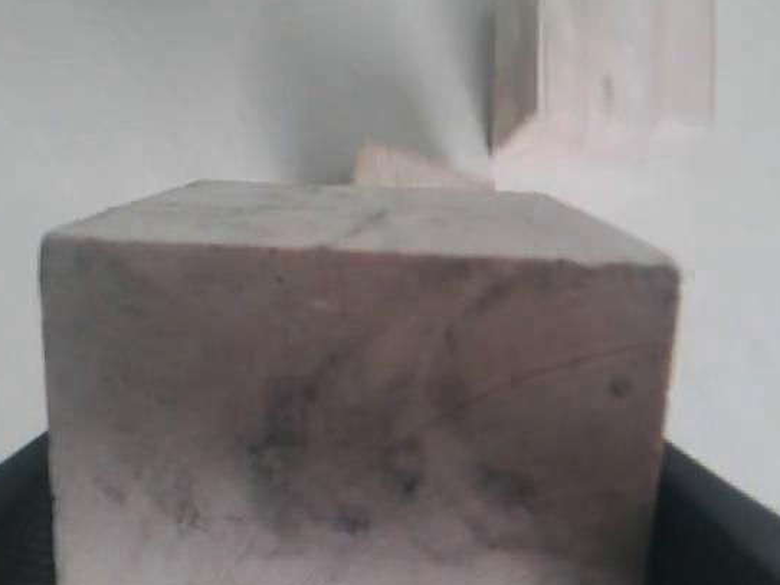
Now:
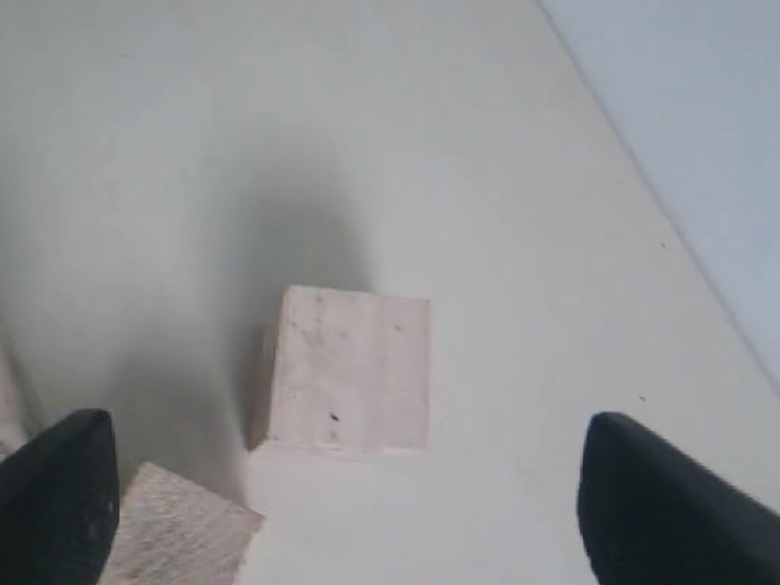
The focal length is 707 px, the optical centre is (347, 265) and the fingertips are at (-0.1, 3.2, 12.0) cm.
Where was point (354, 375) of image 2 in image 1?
[627, 30]
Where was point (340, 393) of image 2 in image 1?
[612, 53]
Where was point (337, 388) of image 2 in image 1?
[608, 48]
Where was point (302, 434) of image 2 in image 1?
[574, 109]
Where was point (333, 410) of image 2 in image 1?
[605, 76]
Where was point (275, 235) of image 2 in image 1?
out of view
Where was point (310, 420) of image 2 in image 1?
[581, 91]
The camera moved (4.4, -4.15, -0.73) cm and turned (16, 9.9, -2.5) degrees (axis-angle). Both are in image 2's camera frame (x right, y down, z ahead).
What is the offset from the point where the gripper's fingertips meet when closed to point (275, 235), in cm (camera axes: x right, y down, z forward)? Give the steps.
In image 1: out of view, so can't triangulate
Depth ≈ 34.8 cm
Right of the camera = (x - centre x) × depth / focal length = (275 - 347) × 34.8 / 707 = -3.5 cm
Down from the camera = (y - centre y) × depth / focal length = (235 - 265) × 34.8 / 707 = -1.5 cm
From the fingertips = (right, down, depth) - fingertips = (-3.5, -1.5, 34.8) - (-0.1, 3.2, 12.0) = (-3.4, -4.7, 22.8) cm
Between the fingers? no
